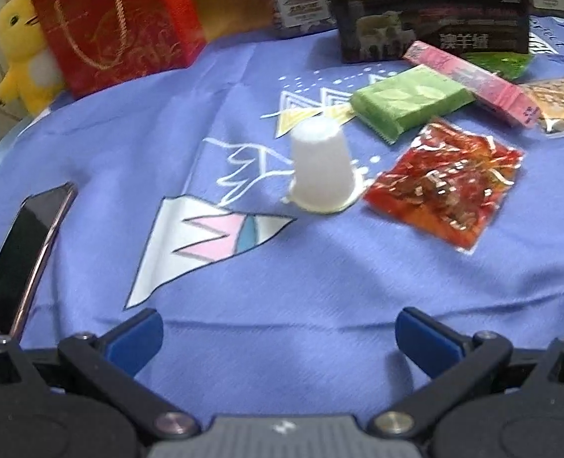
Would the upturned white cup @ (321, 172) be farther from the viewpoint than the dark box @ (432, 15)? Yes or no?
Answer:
No.
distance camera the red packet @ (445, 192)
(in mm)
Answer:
185 millimetres.
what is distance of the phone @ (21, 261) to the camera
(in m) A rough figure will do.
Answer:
0.24 metres.
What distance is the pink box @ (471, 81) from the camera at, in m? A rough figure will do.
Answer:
0.23 metres.
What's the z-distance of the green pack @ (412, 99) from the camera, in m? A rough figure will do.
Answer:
0.24 metres.
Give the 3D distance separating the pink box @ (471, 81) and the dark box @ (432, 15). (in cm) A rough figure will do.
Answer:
10 centimetres.
